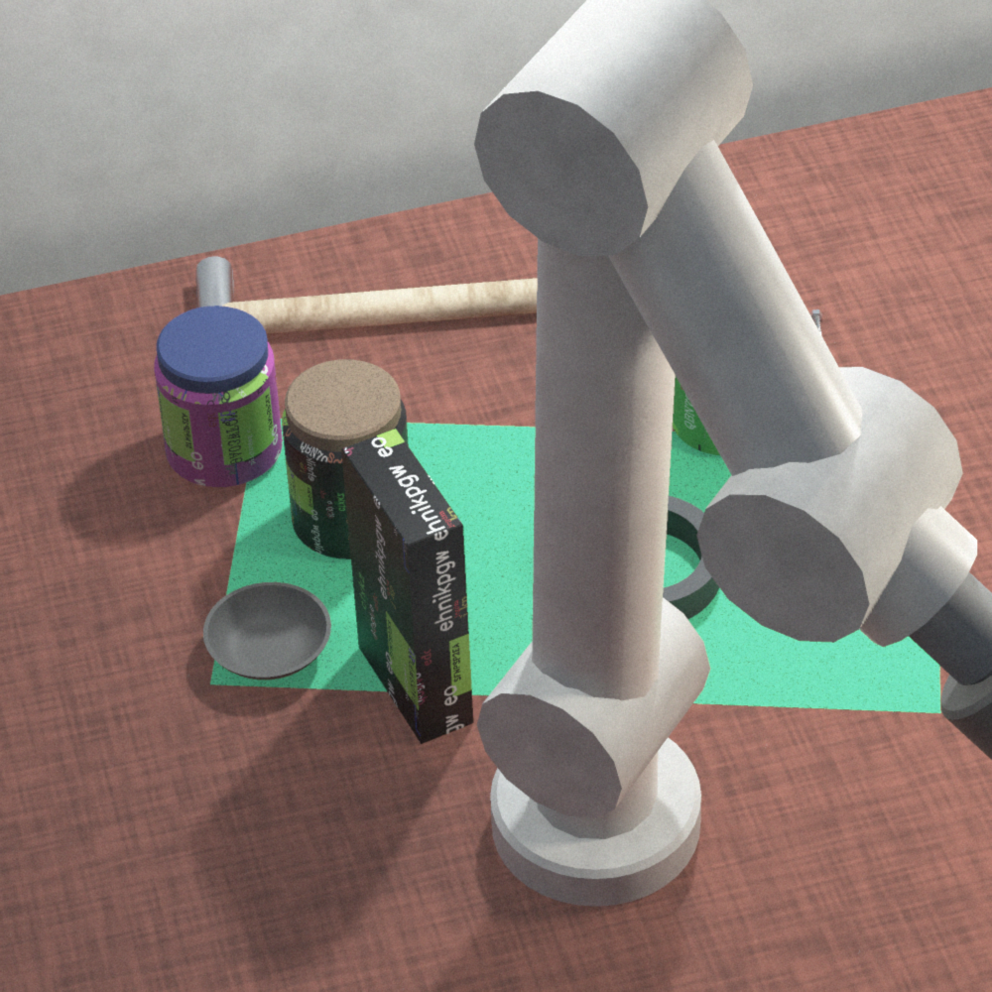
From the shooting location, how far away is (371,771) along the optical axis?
215.6 centimetres

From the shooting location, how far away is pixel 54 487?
2.342 meters

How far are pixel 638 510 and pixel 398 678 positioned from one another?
1.138 feet

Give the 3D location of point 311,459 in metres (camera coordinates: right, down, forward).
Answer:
(-0.120, -0.024, 2.217)

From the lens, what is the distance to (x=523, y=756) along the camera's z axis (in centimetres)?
201.4

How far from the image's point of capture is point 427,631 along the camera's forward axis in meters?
2.098

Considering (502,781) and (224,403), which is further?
(224,403)

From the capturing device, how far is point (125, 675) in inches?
87.36

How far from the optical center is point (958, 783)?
7.005 feet

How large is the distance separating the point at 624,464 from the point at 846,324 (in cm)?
63.6

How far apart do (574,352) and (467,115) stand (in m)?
1.026

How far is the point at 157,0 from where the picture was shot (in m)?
2.606

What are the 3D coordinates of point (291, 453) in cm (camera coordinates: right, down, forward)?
(-13.5, -2.8, 223.3)

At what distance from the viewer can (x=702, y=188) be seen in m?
1.683

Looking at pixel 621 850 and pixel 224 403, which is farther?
pixel 224 403

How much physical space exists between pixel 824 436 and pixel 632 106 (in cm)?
20.2

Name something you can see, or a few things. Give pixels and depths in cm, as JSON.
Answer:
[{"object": "bowl", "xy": [267, 630], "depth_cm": 223.7}, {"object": "hammer", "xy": [367, 303], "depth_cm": 242.9}]

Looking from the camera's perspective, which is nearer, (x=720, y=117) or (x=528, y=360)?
(x=720, y=117)
